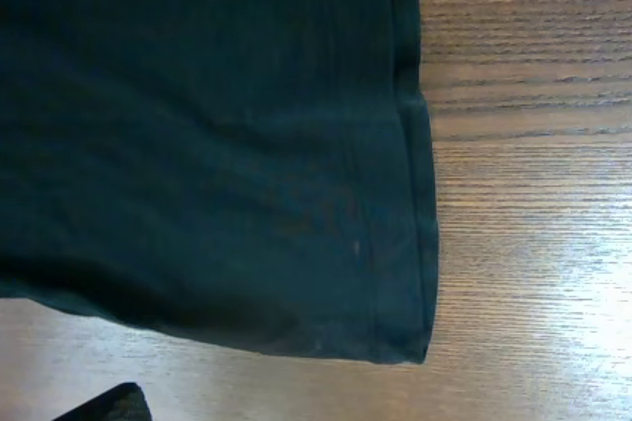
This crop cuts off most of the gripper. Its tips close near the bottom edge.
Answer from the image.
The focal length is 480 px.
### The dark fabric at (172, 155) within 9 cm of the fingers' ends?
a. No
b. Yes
a.

